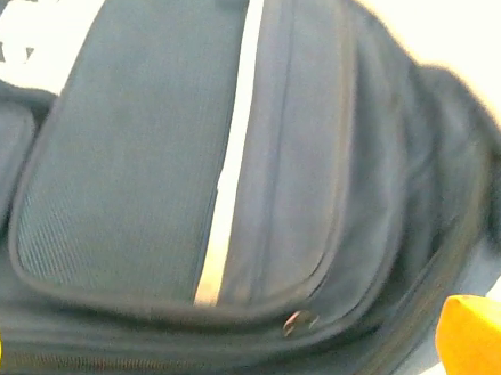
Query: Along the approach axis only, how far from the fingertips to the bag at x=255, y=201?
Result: Still 106 mm.
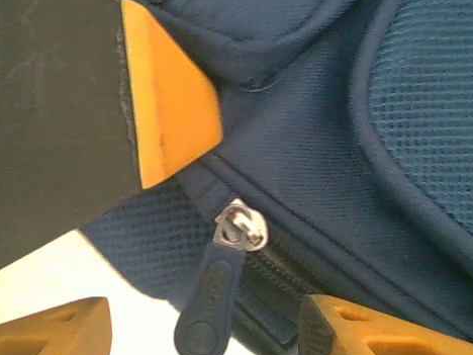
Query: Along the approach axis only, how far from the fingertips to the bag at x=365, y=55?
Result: Still 35 mm.
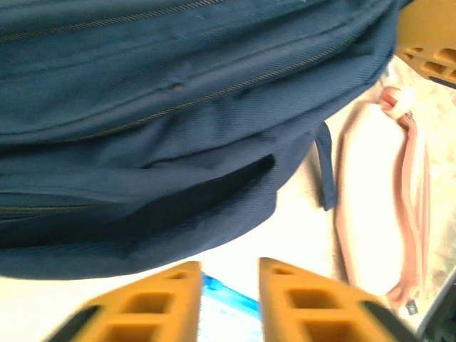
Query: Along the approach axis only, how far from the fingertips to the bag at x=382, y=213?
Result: Still 169 mm.
